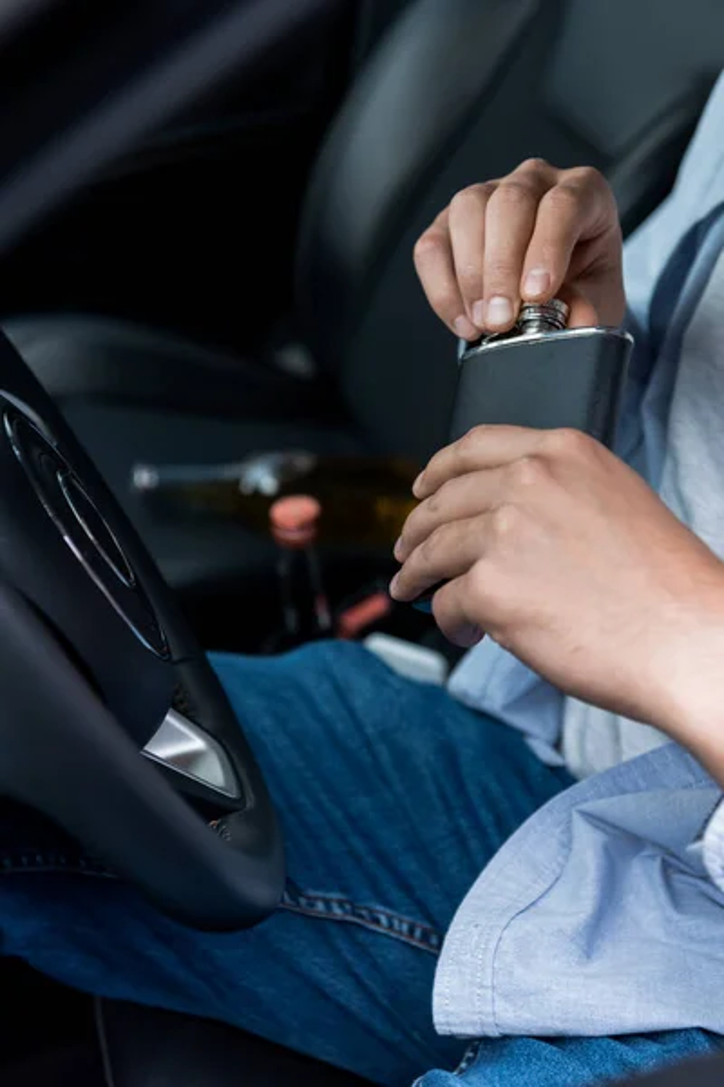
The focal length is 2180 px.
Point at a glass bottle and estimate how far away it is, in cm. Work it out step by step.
Pixel: (299, 573)
Edges: (295, 495), (303, 644)
Size in the image = √((303 - 295)² + (644 - 495)²) = 149 px
Real size ≈ 9.5 cm
Depth = focal length × real size / size in the image = 2180 × 9.5 / 149 = 139.0 cm
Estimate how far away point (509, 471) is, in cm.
86.1
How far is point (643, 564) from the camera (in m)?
0.836
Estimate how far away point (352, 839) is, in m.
1.078
